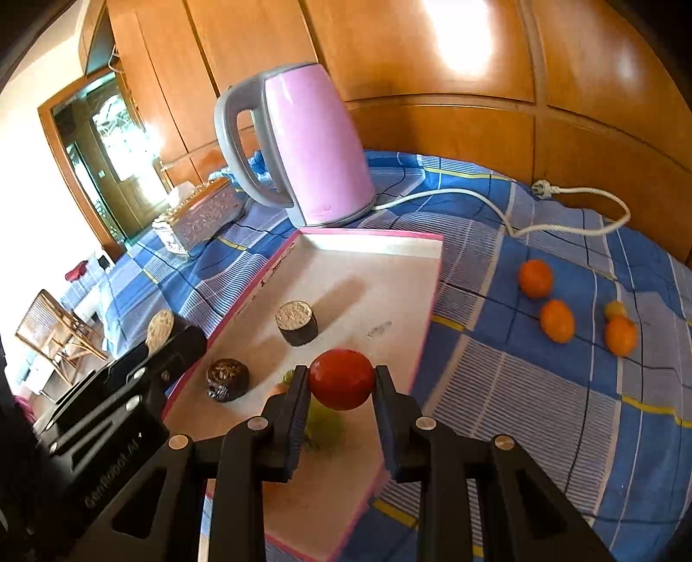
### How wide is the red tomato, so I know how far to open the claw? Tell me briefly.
Something like 2.8 cm.

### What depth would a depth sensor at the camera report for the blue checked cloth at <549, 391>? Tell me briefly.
Depth: 15.7 cm.

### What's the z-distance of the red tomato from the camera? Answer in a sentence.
The depth is 10.7 cm.

